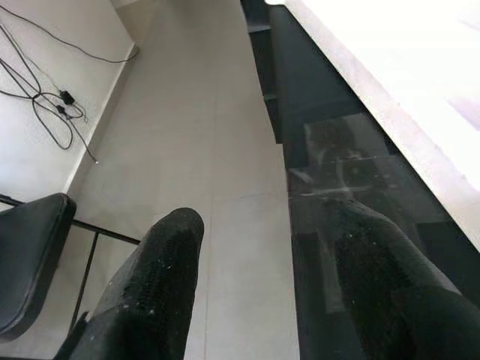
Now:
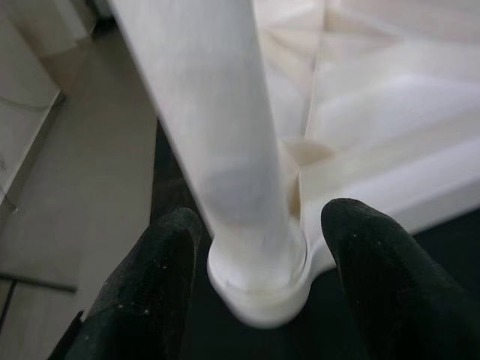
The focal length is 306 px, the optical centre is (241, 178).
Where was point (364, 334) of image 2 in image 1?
on the gripper
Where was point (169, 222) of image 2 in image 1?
on the gripper
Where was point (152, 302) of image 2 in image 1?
on the gripper
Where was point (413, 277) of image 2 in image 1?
on the gripper
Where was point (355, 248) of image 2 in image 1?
on the gripper
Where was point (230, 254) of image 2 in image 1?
out of view
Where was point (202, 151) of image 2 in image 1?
out of view
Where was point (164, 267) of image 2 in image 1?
on the gripper
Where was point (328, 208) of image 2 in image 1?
on the gripper
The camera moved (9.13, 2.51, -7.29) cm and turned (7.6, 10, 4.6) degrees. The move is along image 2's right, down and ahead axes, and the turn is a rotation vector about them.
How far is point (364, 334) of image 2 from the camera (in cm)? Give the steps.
Match in image 1: it moves with the camera, so can't triangulate
Depth ≈ 7.3 cm
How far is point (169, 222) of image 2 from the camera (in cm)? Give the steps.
Match in image 1: it moves with the camera, so can't triangulate
Depth ≈ 8.8 cm
